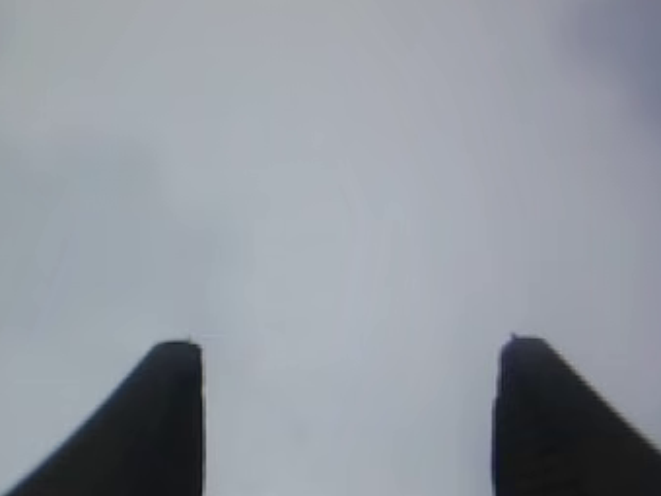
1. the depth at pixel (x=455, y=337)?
About 34.1 centimetres
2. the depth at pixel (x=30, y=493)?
About 8.5 centimetres
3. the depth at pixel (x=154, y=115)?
About 36.4 centimetres
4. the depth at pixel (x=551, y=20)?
About 33.5 centimetres
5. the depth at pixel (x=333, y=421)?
About 35.0 centimetres
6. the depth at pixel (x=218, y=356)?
About 35.8 centimetres
